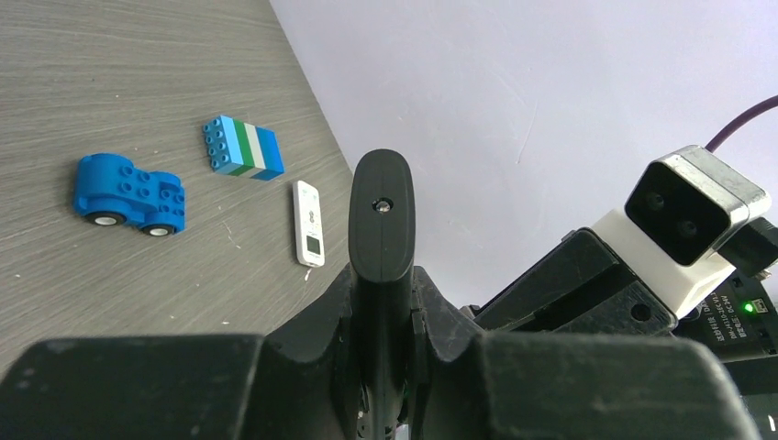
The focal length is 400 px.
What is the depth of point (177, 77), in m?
0.483
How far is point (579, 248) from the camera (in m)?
0.195
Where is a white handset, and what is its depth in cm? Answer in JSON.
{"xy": [309, 223], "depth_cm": 59.2}
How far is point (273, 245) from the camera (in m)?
0.537
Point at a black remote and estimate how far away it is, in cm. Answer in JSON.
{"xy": [383, 214], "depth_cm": 8.7}
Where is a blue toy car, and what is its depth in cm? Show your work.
Pixel: (128, 192)
Edges: (125, 224), (136, 167)
Span in pixels = sqrt((136 - 125)^2 + (224 - 167)^2) = 58 px
Real span ≈ 5.1 cm
Distance from the camera = focal length * real span / span in pixels = 400 * 5.1 / 58 = 35.2 cm
